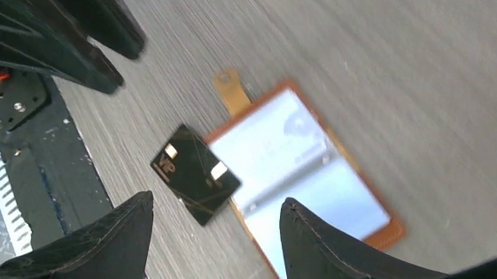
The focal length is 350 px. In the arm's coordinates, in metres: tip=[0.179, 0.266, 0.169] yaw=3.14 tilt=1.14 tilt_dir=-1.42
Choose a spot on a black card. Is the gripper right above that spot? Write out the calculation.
Black card: at (187, 165)
Spot straight below the gripper: (275, 222)
Error right in the picture ≈ -0.078 m
Error up in the picture ≈ 0.053 m
Picture right, in the arm's axes = (cos(yaw), sin(yaw)) = (cos(3.14), sin(3.14)) = (-1.000, 0.002)
Picture up, in the arm's axes = (-sin(yaw), cos(yaw)) = (-0.002, -1.000)
Move = error right · picture right + error up · picture up = -0.078 · (-1.000, 0.002) + 0.053 · (-0.002, -1.000) = (0.078, -0.053) m
New position = tip + move = (0.179, 0.266) + (0.078, -0.053) = (0.257, 0.213) m
Distance to move = √(0.078² + (-0.053)²) = 0.094 m
Lined up (within 0.02 m)? 0.094 ≥ 0.02, so no
